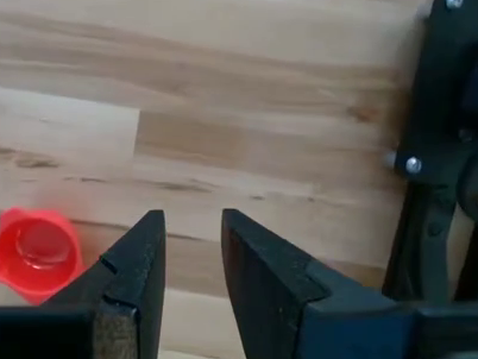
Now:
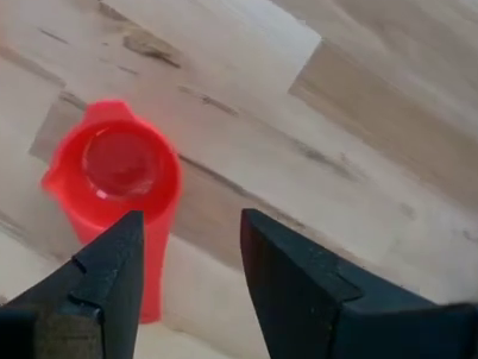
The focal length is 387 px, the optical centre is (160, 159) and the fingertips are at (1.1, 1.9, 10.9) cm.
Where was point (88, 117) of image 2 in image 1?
[2, 223]
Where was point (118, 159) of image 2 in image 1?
[40, 242]
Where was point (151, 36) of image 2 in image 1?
[31, 154]
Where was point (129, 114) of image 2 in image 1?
[24, 213]
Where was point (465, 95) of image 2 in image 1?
[254, 106]
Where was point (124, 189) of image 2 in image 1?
[51, 261]
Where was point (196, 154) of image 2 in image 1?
[95, 217]
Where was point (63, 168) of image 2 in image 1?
[3, 259]
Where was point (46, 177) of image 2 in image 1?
out of view
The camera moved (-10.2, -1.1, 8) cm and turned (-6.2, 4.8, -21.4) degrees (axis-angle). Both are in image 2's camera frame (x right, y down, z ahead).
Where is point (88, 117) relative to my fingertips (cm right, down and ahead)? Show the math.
Match in image 1: (2, 223)
Lens distortion: small
Corrected for the turn = (2, 223) rotated by (6.2, -4.8, 21.4) degrees = (-41, 113)
Parallax in x = -41 - 88 = -129 px
Pixels from centre = -41 - 160 = -201 px
Depth = (focal length · move right - pixels from centre · move ahead) / parallax = (387 · (-10.2) - (-201) · 8) / (-129) = (-3947.4 - (-1608)) / (-129) = -2339.4 / (-129) = 18.1 cm
Right of the camera = (x - centre x) · depth / focal length = (88 - 160) · 18.1 / 387 = -3.4 cm
Down from the camera = (y - centre y) · depth / focal length = (117 - 159) · 18.1 / 387 = -2.0 cm
Offset = (right, down, depth) - fingertips = (-3.4, -2.0, 18.1) - (1.1, 1.9, 10.9) = (-4.5, -3.9, 7.2) cm
Would the fingertips close on that exact spot? no
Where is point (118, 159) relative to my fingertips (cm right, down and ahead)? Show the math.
Match in image 1: (40, 242)
Lens distortion: small
Corrected for the turn = (40, 242) rotated by (6.2, -4.8, 21.4) degrees = (-9, 146)
Parallax in x = -9 - 118 = -127 px
Pixels from centre = -9 - 160 = -169 px
Depth = (focal length · move right - pixels from centre · move ahead) / parallax = (387 · (-10.2) - (-169) · 8) / (-127) = (-3947.4 - (-1352)) / (-127) = -2595.4 / (-127) = 20.4 cm
Right of the camera = (x - centre x) · depth / focal length = (118 - 160) · 20.4 / 387 = -2.2 cm
Down from the camera = (y - centre y) · depth / focal length = (159 - 159) · 20.4 / 387 = 0.0 cm
Offset = (right, down, depth) - fingertips = (-2.2, 0.0, 20.4) - (1.1, 1.9, 10.9) = (-3.3, -1.9, 9.5) cm
Would the fingertips close on that exact spot? no
